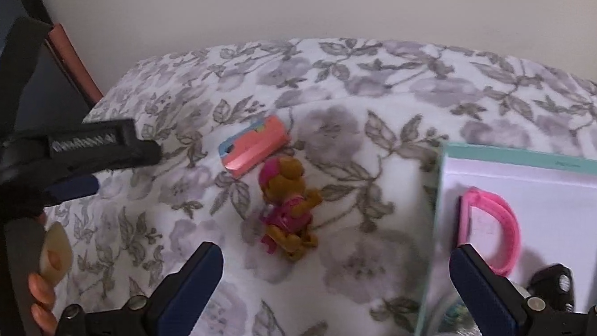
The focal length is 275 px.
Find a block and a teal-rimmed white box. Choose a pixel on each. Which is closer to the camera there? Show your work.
Block: pixel (255, 149), depth ≈ 25.2 cm
Teal-rimmed white box: pixel (552, 171), depth ≈ 17.4 cm
Depths: 17.4 < 25.2
Answer: teal-rimmed white box
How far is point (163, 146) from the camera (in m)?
0.321
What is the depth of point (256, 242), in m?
0.211
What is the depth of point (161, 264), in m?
0.212
